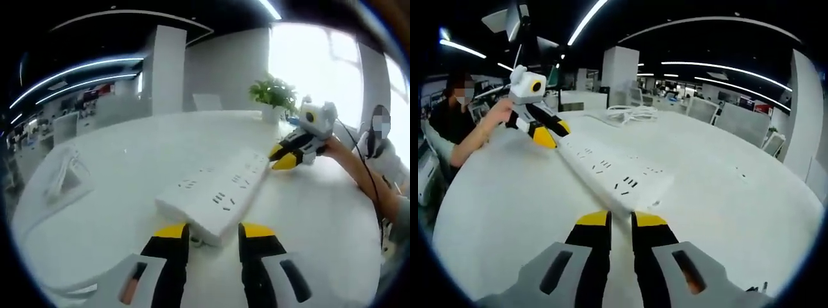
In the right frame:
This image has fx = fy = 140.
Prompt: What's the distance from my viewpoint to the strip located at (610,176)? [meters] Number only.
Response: 0.162

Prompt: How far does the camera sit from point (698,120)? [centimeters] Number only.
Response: 80.2

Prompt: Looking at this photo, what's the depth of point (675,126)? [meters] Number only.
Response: 0.539

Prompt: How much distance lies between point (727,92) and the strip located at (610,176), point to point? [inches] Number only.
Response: 203.3

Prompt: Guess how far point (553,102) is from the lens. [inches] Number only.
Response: 67.9

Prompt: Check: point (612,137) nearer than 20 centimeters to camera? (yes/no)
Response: no

